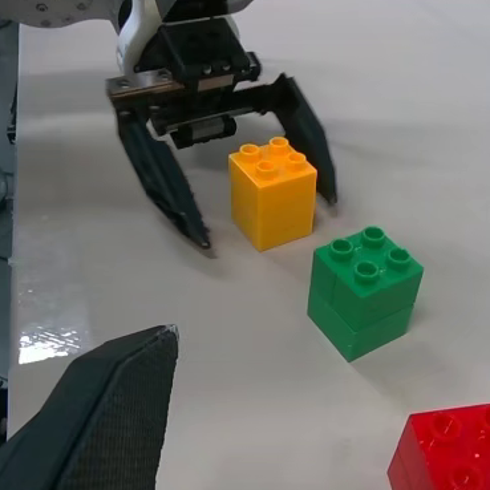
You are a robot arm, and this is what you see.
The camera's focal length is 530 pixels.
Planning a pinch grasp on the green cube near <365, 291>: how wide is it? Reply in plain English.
Around 5 centimeters, I'd say.
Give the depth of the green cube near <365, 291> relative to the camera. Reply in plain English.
Approximately 18 centimeters.
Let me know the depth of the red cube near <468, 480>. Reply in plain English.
14 centimeters from the camera.
